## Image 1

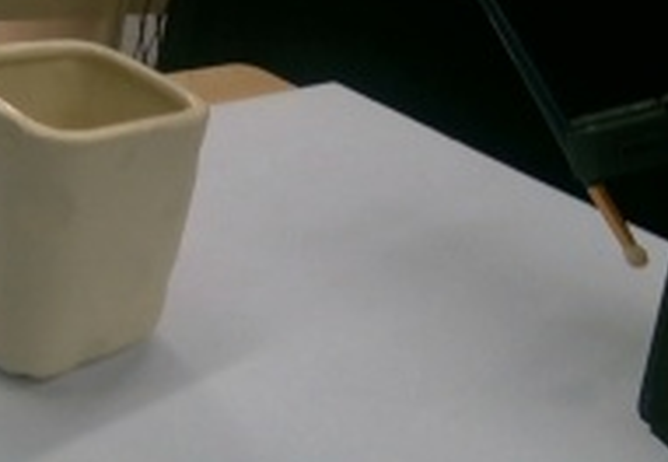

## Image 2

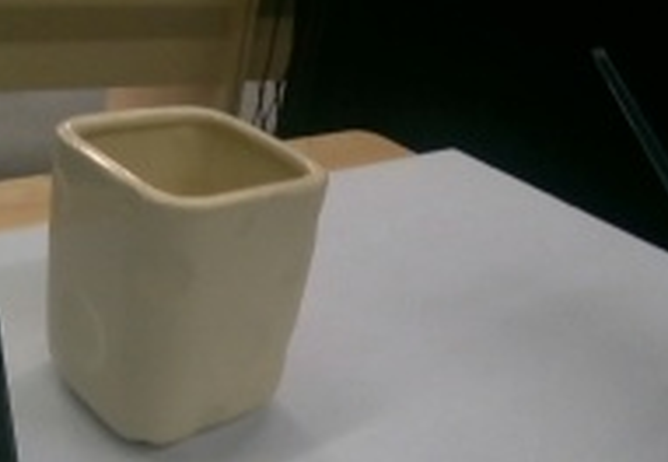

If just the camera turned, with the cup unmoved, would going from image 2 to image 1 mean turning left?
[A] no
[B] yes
A
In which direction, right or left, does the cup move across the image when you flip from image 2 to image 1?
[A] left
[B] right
A
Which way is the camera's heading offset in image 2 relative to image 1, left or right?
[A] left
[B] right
A
